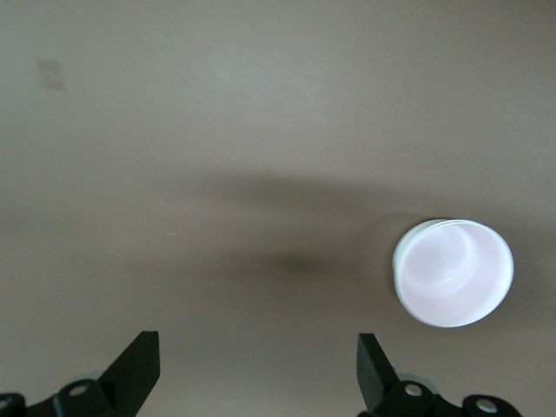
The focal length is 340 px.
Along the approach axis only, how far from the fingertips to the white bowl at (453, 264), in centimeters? Around 22.4 centimeters
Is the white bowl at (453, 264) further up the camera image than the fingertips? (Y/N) Y
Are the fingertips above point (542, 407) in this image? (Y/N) Y
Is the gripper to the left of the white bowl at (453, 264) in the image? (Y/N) Y
